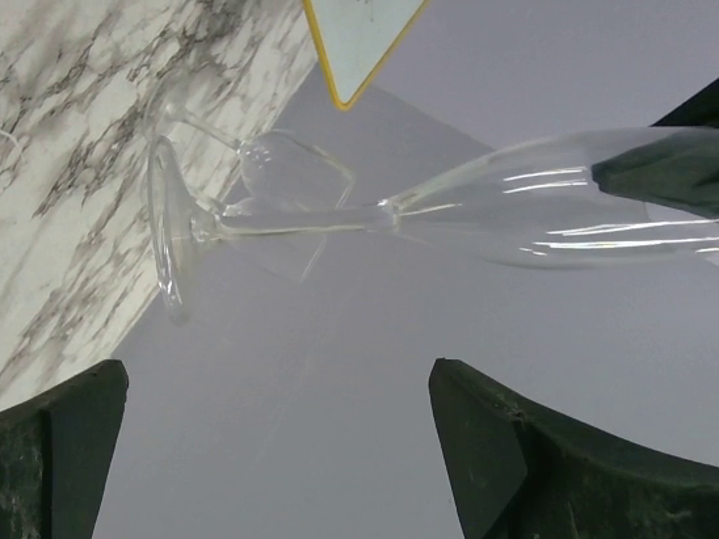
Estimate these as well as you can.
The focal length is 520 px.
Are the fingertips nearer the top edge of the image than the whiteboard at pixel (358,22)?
No.

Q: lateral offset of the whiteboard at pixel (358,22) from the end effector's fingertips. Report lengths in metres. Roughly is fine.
Right: 0.06 m.

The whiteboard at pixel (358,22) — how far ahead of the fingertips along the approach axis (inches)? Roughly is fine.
16 in.

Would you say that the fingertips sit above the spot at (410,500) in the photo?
Yes.

